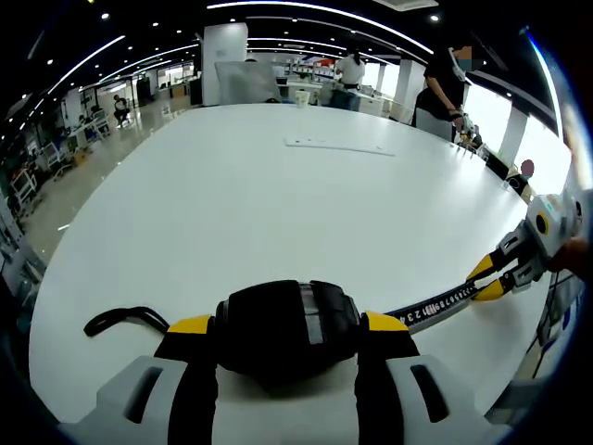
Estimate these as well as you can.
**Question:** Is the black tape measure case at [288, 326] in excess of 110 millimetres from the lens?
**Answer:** No.

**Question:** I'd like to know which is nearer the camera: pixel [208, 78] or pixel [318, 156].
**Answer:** Pixel [318, 156].

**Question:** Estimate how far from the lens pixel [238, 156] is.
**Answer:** 384 millimetres.

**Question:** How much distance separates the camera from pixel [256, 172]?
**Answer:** 336 millimetres.

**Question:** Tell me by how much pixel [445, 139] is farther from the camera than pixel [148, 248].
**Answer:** 814 millimetres.

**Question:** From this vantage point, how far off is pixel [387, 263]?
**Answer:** 213 millimetres.

